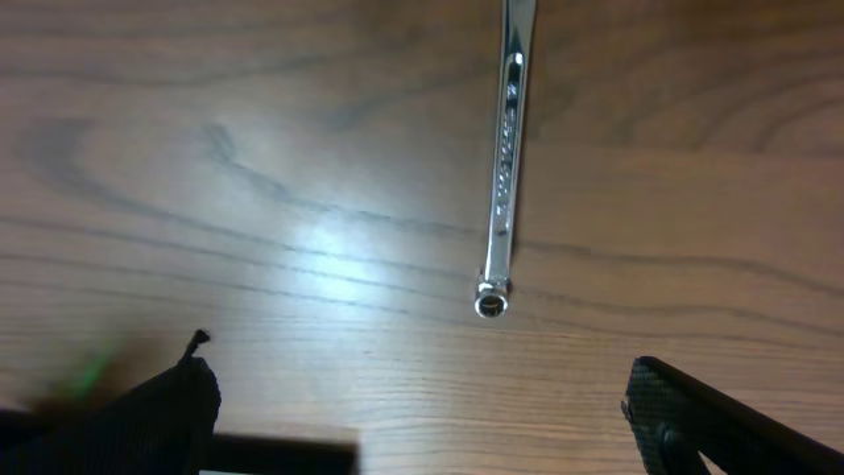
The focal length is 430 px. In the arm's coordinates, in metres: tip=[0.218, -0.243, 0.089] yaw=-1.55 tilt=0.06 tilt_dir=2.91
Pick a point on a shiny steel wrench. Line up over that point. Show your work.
Shiny steel wrench: pixel (496, 288)
Going straight down, the gripper lands at: (422, 208)
Error right in the image: about 0.034 m
Error up in the image: about -0.036 m
Image right, in the arm's axes = (cos(yaw), sin(yaw)) = (cos(-1.55), sin(-1.55)) = (0.021, -1.000)
Image up, in the arm's axes = (-sin(yaw), cos(yaw)) = (1.000, 0.021)
Move = error right * image right + error up * image up = 0.034 * (0.021, -1.000) + (-0.036) * (1.000, 0.021) = (-0.035, -0.035) m
Target = tip + move = (0.218, -0.243) + (-0.035, -0.035) = (0.183, -0.278) m
Distance to move = sqrt((-0.035)^2 + (-0.035)^2) = 0.049 m
Lined up to begin with (within 0.02 m)? 0.049 >= 0.02, so no
